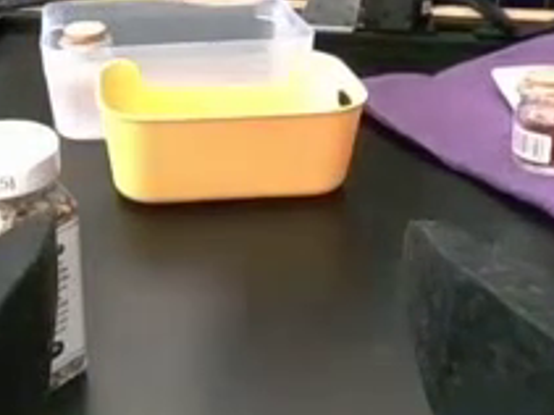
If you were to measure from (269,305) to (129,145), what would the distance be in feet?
0.40

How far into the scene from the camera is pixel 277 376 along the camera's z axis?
0.37 m

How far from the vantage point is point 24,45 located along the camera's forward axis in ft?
2.42

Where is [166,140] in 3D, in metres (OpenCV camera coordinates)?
(-0.061, -0.037, 0.463)

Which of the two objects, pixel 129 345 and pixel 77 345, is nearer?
pixel 77 345

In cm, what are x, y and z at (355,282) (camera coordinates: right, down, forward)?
(3.6, 3.6, 43.8)

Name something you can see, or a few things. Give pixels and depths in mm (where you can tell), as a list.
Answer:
- clear tray (185, 27)
- white-capped jar (1, 164): 297 mm

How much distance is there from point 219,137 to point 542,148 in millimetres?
209

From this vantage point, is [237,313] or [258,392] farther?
[237,313]

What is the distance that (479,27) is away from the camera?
0.79 metres

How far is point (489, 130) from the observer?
59.8 centimetres

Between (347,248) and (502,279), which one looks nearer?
(502,279)

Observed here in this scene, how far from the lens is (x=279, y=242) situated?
0.47 metres

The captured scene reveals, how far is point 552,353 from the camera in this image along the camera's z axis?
0.259 feet

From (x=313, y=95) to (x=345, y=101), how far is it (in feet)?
0.13

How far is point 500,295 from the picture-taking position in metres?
0.09

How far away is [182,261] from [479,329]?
36.3cm

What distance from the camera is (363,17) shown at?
0.78 meters
